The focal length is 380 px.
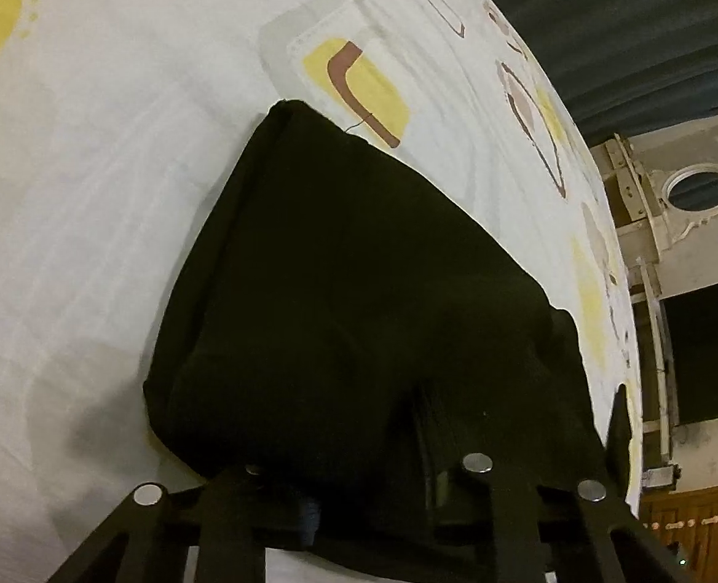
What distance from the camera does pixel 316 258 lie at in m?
0.14

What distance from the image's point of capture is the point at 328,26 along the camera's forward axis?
8.65 inches

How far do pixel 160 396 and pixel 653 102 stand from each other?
3.72m

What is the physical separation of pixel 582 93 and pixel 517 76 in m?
2.55

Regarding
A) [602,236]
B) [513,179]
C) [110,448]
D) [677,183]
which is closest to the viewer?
[110,448]

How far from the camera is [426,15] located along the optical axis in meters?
0.38

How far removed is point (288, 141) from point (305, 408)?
0.10 meters

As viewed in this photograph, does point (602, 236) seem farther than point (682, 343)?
No

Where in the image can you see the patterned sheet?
(58, 195)

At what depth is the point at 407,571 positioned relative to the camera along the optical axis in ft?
0.43

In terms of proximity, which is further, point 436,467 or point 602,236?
point 602,236

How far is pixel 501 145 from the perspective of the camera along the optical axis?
15.59 inches

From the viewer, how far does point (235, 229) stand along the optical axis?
0.396 ft

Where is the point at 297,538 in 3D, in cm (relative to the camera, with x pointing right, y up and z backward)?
(-1.3, -4.9, -6.2)

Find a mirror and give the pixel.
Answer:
(698, 188)

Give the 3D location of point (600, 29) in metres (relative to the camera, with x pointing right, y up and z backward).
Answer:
(1.795, 1.976, -1.866)

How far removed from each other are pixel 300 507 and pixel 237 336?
55mm

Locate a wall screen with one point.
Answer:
[704,354]

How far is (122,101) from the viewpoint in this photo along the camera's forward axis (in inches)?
4.31

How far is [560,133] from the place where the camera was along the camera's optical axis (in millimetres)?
877
